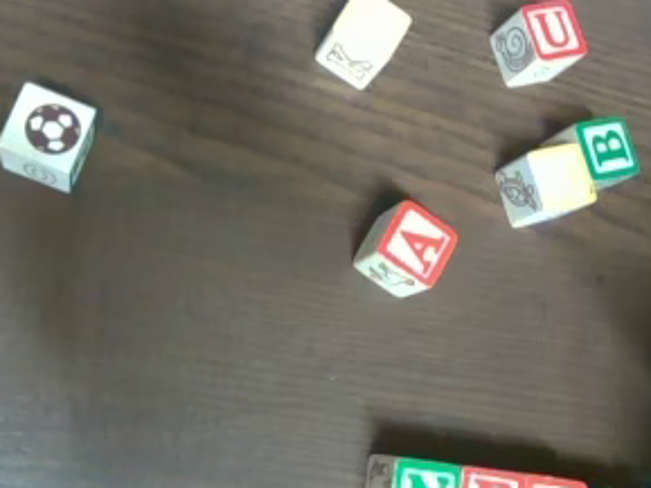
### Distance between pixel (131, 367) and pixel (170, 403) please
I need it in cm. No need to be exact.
approx. 2 centimetres

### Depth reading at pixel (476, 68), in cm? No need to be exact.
approx. 39 centimetres

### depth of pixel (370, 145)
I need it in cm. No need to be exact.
approx. 36 centimetres

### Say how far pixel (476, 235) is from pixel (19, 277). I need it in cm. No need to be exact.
approx. 22 centimetres

